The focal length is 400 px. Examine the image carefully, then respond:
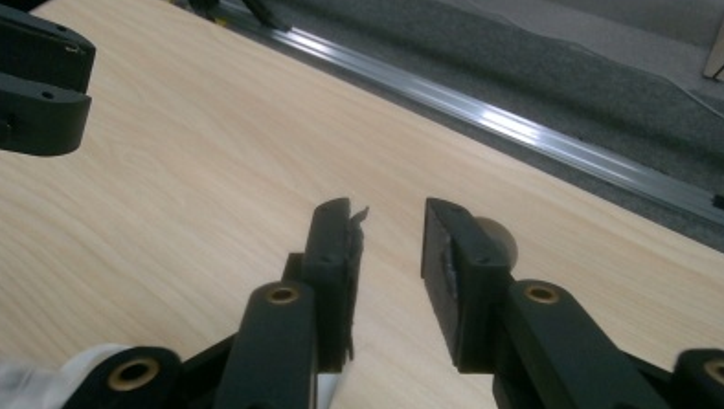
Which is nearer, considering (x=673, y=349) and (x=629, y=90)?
(x=673, y=349)

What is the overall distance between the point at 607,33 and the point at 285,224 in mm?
1463

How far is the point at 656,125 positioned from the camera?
1.132 metres

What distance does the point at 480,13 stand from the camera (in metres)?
1.396

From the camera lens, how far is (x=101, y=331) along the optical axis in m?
0.258

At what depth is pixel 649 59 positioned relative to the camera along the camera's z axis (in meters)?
1.262

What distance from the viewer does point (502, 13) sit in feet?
4.569

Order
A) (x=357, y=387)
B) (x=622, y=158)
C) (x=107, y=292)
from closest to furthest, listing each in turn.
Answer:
(x=357, y=387)
(x=107, y=292)
(x=622, y=158)

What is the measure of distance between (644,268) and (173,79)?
1.370ft

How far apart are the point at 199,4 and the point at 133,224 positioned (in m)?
1.419

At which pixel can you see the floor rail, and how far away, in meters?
(513,125), 1.135 meters

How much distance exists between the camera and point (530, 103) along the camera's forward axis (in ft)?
3.895

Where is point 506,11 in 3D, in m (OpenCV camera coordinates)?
(0.502, -0.673, 1.399)

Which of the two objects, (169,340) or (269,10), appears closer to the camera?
(169,340)

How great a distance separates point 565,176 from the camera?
106.7 cm

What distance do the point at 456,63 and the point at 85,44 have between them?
49.90 inches

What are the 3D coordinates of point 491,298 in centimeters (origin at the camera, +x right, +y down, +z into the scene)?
(2.4, 1.7, 7.4)

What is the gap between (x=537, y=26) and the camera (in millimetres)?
1355
